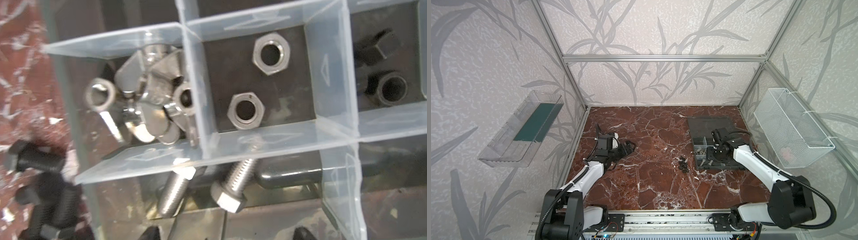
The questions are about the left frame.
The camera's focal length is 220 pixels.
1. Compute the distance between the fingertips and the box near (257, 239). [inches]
roughly 2.3 inches
